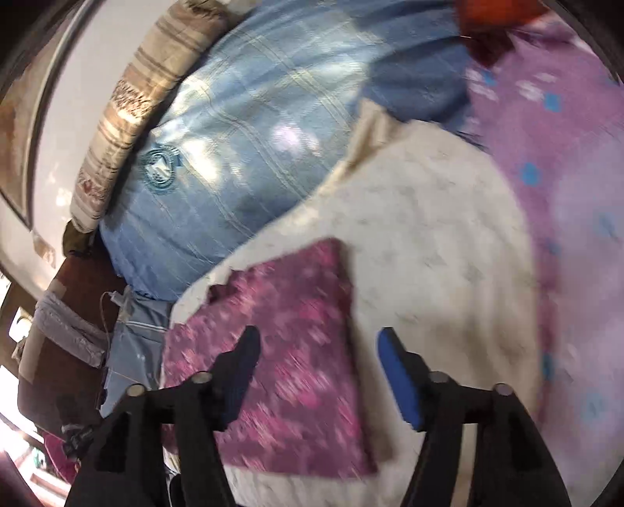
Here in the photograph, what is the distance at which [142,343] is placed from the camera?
585 millimetres

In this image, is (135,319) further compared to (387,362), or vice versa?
(135,319)

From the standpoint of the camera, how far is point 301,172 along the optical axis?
406mm

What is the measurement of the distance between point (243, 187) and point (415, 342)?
1.360 feet

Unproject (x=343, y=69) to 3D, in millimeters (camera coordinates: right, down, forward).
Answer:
(45, -308, 281)

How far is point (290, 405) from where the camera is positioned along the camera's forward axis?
0.20 m

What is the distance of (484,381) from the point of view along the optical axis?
116 millimetres

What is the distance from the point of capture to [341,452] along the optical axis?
5.78 inches

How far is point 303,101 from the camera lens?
327 mm

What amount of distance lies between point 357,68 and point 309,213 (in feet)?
0.86

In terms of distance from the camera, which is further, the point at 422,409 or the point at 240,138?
the point at 240,138

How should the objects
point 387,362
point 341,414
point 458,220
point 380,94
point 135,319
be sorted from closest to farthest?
point 387,362 → point 341,414 → point 458,220 → point 380,94 → point 135,319

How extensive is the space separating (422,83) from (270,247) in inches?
15.10

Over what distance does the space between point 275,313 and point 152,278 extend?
608mm

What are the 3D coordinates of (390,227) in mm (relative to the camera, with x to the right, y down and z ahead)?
(83, -42, 251)

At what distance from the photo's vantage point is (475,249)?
0.548 feet

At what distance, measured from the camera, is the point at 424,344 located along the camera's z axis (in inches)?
6.44

